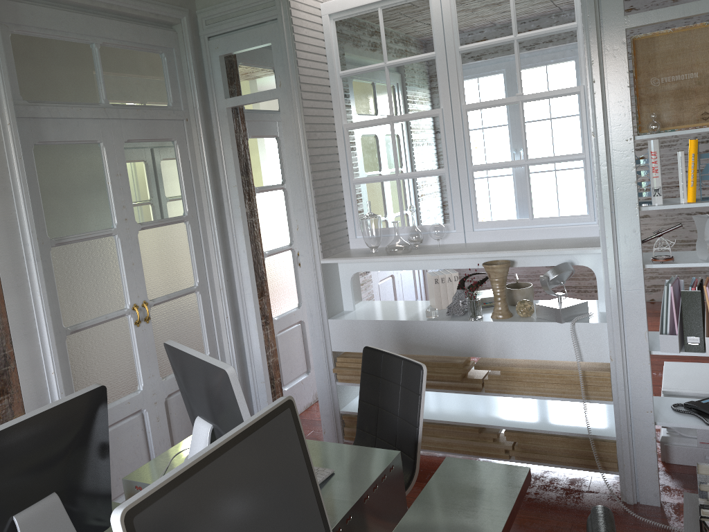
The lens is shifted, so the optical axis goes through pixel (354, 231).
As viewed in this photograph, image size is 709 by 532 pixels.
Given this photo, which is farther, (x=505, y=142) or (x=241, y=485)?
(x=505, y=142)

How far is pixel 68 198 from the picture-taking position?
2865mm

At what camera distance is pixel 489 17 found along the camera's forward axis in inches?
125

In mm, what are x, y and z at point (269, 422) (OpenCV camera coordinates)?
(-176, 396, 1271)

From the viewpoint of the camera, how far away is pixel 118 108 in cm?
313

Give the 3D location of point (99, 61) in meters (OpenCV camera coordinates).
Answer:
(-1.27, -0.84, 3.04)

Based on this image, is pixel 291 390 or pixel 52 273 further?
pixel 291 390

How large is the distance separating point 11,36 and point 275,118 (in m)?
1.89

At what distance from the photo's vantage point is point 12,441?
1.38 metres

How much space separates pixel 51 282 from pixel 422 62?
218 cm

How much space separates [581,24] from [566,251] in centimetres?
111

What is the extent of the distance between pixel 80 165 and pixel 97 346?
0.87 meters

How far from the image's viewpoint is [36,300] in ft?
8.60

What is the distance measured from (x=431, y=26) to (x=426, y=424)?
2153mm

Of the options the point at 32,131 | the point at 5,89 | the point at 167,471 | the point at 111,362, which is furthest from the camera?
the point at 111,362

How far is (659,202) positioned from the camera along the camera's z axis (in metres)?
2.70

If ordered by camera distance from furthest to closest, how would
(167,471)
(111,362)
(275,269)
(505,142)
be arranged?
(275,269)
(505,142)
(111,362)
(167,471)

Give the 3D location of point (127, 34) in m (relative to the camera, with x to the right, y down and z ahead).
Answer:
(-1.18, -1.03, 3.19)

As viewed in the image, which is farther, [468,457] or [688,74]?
[468,457]

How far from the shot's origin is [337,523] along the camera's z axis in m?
1.69

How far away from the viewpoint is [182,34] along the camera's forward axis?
11.5ft

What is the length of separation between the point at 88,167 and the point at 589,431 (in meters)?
2.72

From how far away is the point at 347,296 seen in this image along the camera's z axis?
143 inches
